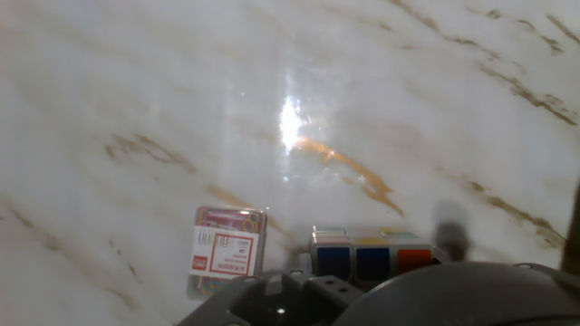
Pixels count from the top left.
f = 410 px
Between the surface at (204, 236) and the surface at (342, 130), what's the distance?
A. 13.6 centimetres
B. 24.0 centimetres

A.

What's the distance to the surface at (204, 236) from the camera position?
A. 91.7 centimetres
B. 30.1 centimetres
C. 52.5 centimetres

B.

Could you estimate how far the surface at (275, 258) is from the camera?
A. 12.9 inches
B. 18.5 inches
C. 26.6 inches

A.

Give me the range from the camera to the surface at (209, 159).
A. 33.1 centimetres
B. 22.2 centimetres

A.

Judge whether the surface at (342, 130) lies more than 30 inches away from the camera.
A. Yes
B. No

B.

